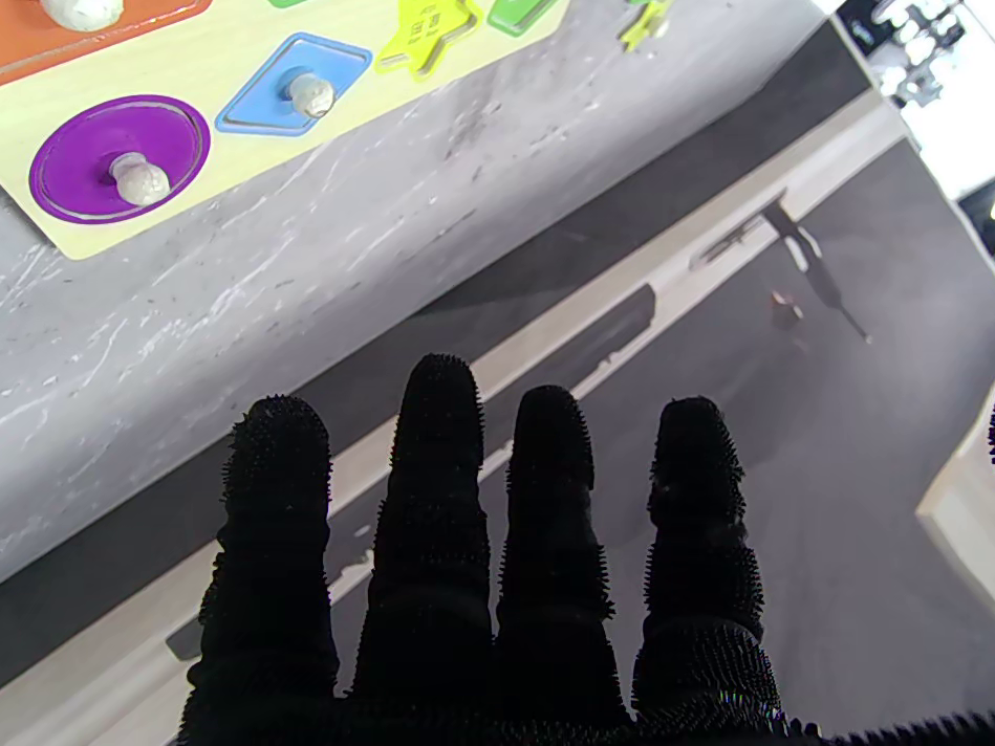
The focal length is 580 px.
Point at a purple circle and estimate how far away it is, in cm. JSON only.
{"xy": [119, 159], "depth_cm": 16.1}
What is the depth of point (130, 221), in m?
0.19
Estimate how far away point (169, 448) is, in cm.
40.3
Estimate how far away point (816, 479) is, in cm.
75.4
